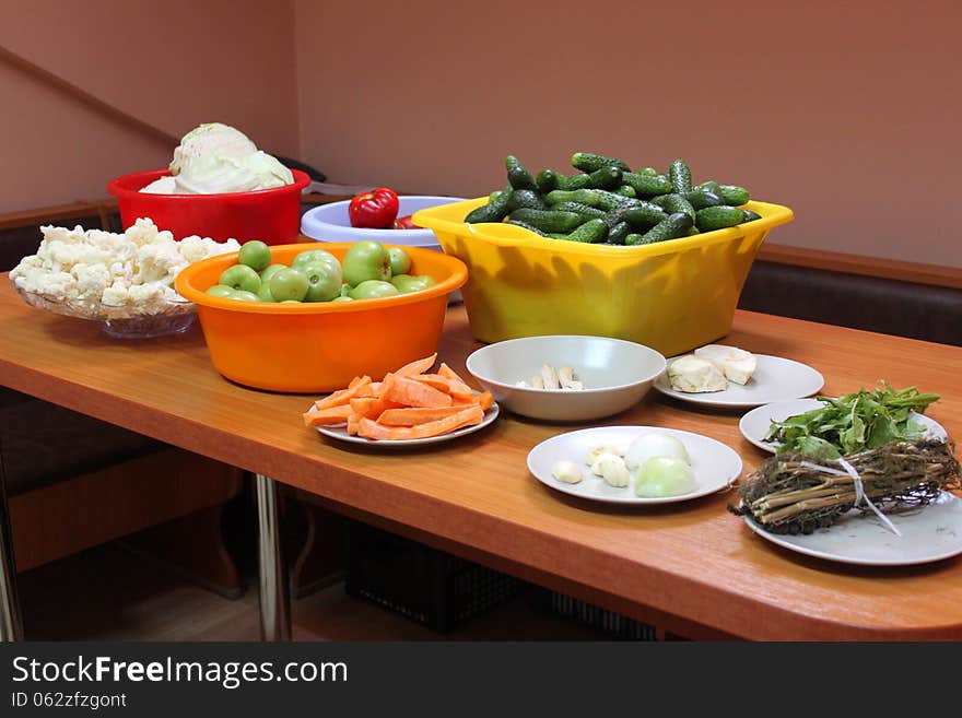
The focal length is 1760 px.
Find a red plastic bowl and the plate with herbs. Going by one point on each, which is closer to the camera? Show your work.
Red plastic bowl: at (214, 209), depth ≈ 243.5 cm
Plate with herbs: at (843, 423), depth ≈ 171.5 cm
Comparison: 171.5 < 243.5
Closer: plate with herbs
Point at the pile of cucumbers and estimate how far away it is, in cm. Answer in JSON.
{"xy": [613, 202], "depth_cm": 214.3}
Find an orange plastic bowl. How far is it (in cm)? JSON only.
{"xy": [319, 326], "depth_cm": 197.9}
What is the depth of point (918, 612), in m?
1.55
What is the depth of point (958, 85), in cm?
325.5
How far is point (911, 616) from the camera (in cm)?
154.3
